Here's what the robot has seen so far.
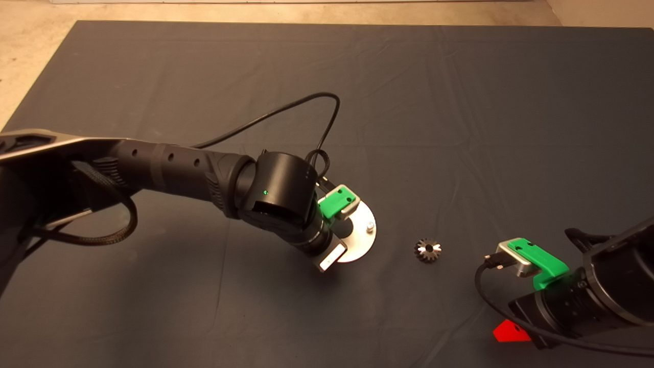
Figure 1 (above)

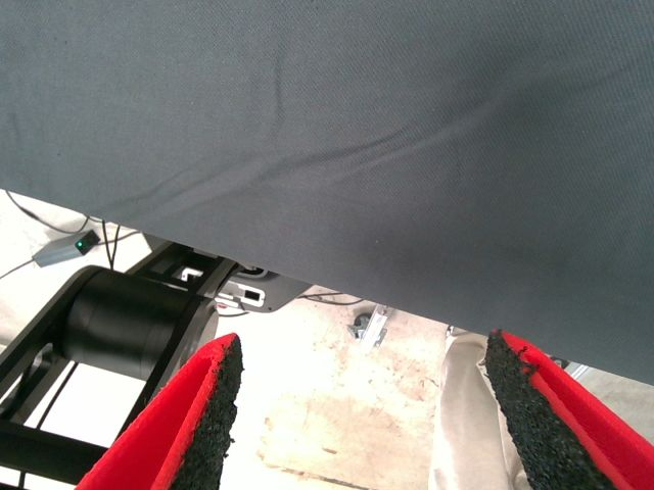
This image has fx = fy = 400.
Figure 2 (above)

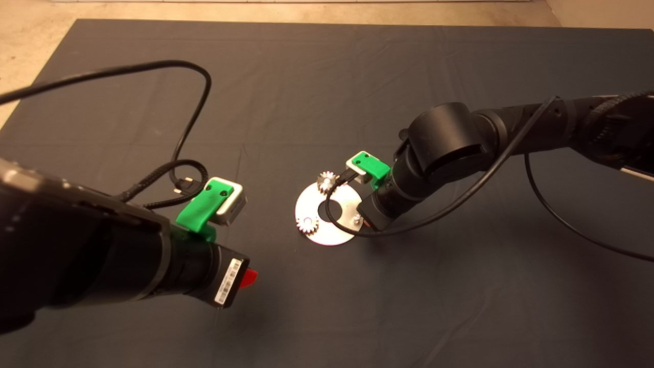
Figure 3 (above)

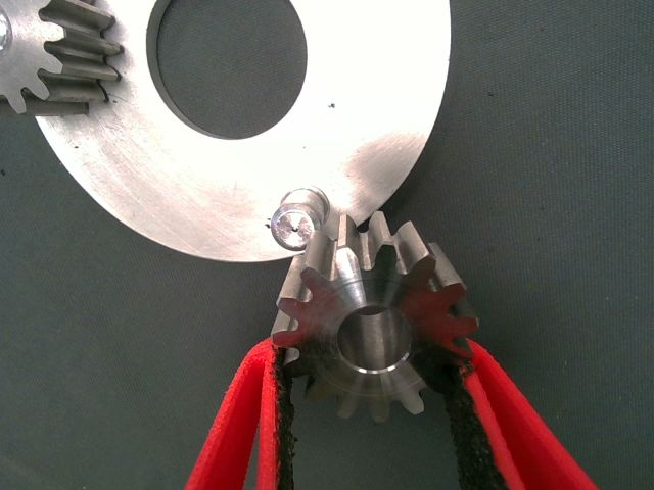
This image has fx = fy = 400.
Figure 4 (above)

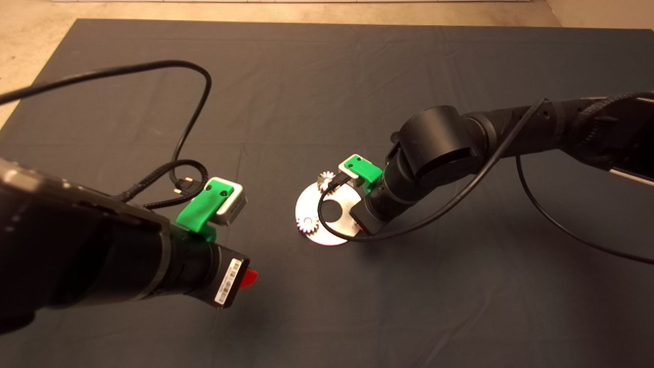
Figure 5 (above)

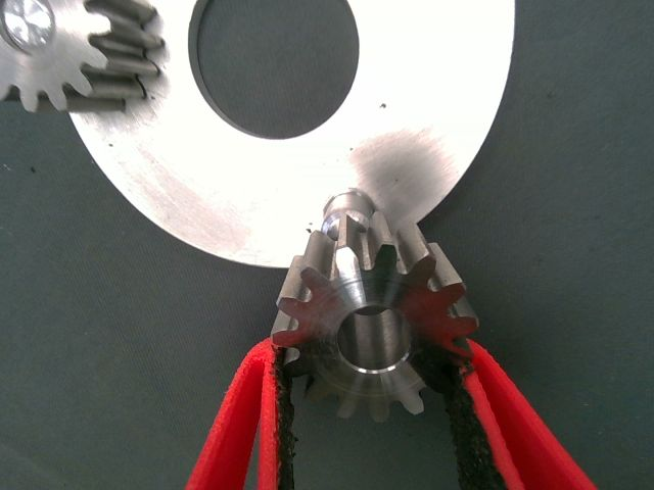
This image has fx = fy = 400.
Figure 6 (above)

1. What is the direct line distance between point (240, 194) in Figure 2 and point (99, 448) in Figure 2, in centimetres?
35.6
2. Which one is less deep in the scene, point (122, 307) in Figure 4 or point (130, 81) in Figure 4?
point (130, 81) in Figure 4
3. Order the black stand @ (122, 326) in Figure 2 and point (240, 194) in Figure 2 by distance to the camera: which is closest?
point (240, 194) in Figure 2
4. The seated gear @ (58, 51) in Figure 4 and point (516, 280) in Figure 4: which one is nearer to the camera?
seated gear @ (58, 51) in Figure 4
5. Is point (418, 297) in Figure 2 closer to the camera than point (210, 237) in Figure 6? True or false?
False.
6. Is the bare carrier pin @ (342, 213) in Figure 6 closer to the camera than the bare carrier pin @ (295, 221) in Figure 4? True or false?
True.
